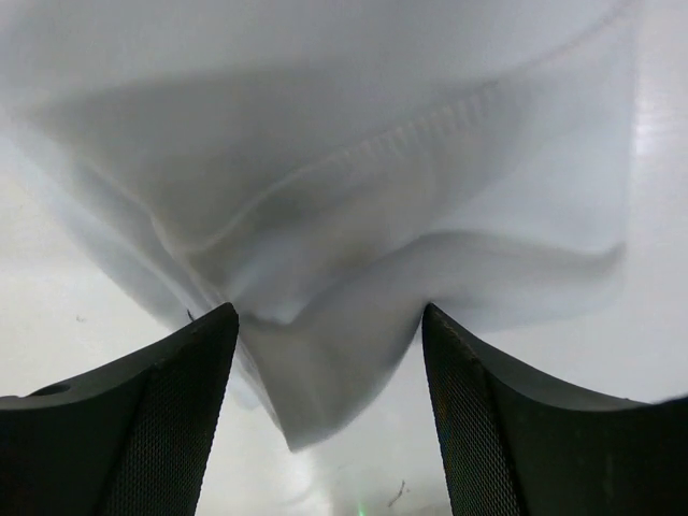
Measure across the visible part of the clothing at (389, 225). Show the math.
Physical size ≈ 22.1 cm
Edges: (68, 225), (625, 225)
Apparent size = 625 − 68 = 557 px
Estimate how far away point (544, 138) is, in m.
0.15
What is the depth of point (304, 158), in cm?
14.0
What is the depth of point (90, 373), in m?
0.09
